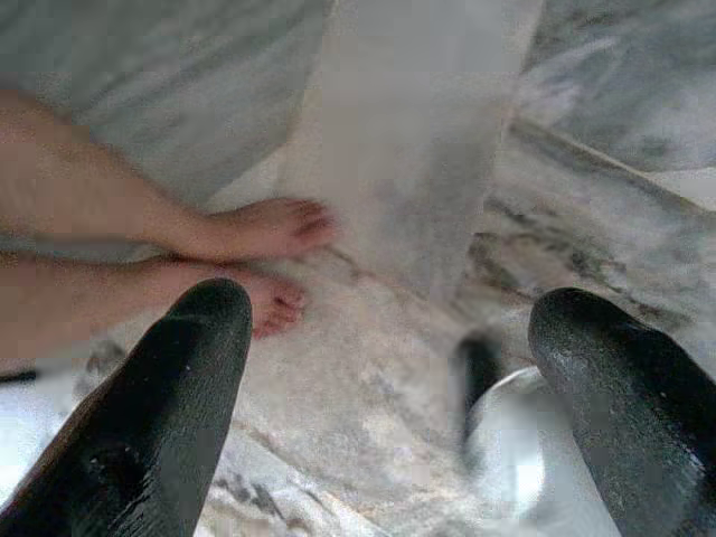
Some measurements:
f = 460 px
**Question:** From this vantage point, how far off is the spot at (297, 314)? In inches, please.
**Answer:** 25.9in.

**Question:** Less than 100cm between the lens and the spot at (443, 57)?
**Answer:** Yep.

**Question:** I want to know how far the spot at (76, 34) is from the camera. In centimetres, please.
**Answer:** 85.3cm.

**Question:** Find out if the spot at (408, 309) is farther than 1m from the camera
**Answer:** Nope.

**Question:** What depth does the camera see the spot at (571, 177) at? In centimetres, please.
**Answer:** 65.2cm.

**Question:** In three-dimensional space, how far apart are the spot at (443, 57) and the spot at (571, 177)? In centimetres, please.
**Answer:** 26.0cm.

